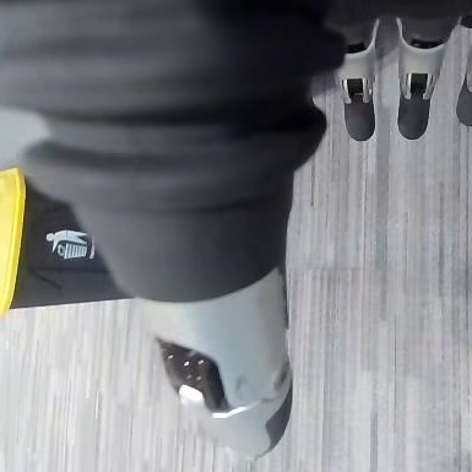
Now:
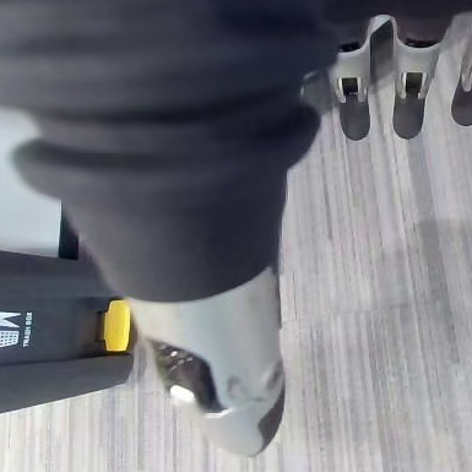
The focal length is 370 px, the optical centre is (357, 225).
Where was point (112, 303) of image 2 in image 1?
hidden
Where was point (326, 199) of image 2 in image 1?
[312, 175]
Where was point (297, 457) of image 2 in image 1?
hidden
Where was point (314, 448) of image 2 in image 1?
hidden
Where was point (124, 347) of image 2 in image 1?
hidden
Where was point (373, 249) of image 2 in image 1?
[339, 222]
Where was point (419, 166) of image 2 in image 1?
[382, 156]
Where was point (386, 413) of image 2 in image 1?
[331, 349]
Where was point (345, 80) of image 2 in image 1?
on the gripper
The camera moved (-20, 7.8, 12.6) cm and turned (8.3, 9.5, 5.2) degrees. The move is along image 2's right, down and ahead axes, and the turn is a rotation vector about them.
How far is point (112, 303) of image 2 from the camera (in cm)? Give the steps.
Match in image 1: hidden, so can't triangulate
Estimated depth ≈ 92.1 cm
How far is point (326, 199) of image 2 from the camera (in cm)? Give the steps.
Match in image 1: (312, 175)
Lens distortion: small
Corrected for the turn = (312, 175) rotated by (-8.3, -9.5, -5.2) degrees = (246, 235)
Disparity in x = 246 - 326 = -80 px
Pixels from centre = 246 - 357 = -111 px
Depth = (focal length * move right - pixels from centre * move ahead) / disparity = (370 * (-20) - (-111) * 12.6) / (-80) = (-7400 - (-1398.6)) / (-80) = -6001.4 / (-80) = 75.0 cm
